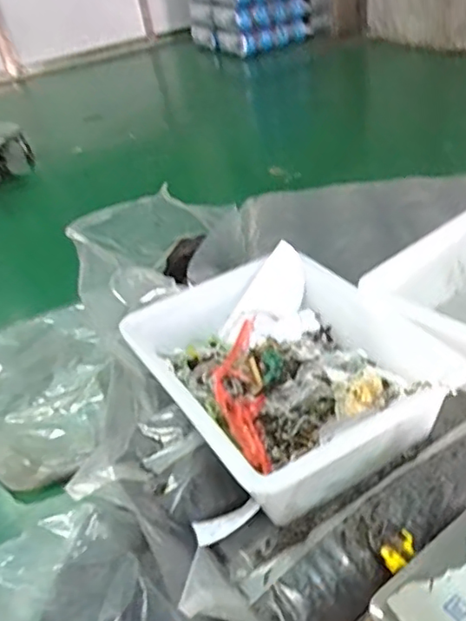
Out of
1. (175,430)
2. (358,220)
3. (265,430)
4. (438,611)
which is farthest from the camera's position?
(358,220)

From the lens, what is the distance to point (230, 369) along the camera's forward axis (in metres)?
0.72

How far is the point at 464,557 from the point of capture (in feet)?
1.40

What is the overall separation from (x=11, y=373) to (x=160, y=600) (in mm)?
1251

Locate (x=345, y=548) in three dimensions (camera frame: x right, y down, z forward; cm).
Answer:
(11.5, 24.4, 57.0)

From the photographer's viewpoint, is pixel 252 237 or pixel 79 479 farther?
pixel 252 237

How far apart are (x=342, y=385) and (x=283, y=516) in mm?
174

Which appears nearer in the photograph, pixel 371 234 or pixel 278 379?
pixel 278 379

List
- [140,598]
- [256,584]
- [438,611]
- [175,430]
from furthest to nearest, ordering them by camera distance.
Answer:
[140,598] → [175,430] → [256,584] → [438,611]

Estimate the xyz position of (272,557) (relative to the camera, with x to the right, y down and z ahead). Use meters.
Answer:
(0.040, 0.248, 0.564)

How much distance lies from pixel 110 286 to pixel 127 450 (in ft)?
2.76

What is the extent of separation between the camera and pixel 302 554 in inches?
21.82

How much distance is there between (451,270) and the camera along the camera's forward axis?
0.86 m

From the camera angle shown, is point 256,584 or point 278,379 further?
point 278,379

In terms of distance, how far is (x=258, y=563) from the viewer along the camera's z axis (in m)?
0.56

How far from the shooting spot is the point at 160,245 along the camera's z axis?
5.403 feet

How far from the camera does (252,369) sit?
729 millimetres

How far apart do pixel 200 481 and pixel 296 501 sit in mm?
163

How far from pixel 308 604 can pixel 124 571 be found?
1.756ft

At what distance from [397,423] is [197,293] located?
0.35m

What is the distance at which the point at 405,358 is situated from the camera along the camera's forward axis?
69.5cm

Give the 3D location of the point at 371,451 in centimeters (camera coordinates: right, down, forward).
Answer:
(14.5, 14.7, 58.7)

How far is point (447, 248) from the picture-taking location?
0.83 meters
